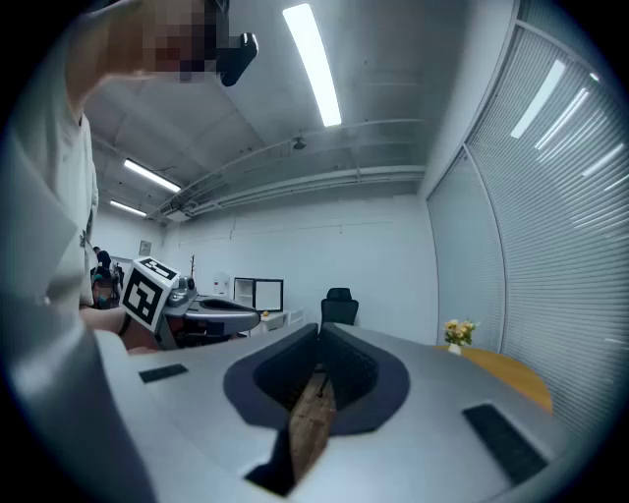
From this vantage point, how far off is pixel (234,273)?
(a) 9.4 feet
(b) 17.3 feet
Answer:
(a)
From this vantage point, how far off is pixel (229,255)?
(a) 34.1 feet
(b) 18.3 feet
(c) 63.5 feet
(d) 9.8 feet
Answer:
(d)
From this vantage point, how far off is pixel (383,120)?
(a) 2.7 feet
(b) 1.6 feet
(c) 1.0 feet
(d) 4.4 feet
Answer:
(d)
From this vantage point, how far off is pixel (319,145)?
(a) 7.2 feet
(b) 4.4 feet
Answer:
(a)
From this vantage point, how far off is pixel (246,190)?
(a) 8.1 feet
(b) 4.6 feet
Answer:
(a)
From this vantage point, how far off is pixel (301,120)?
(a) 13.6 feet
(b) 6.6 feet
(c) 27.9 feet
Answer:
(b)
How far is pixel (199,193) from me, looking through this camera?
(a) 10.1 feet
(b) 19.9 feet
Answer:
(a)
